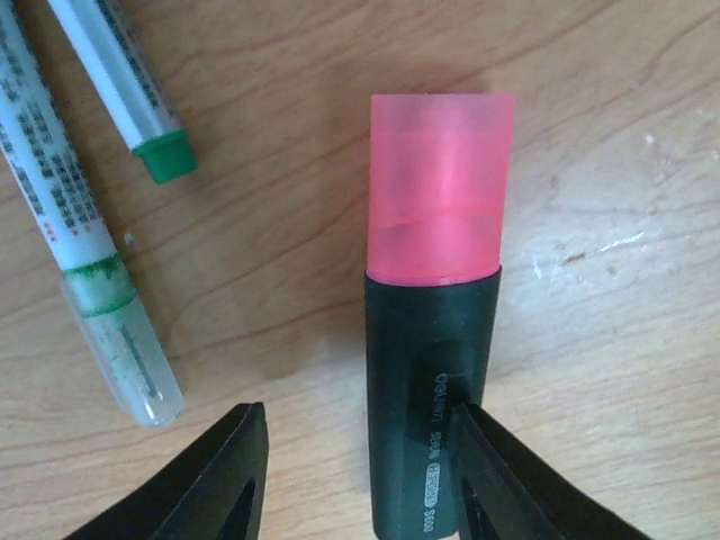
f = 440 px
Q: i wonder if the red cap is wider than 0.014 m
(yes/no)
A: Yes
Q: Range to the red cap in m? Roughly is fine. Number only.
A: 0.07
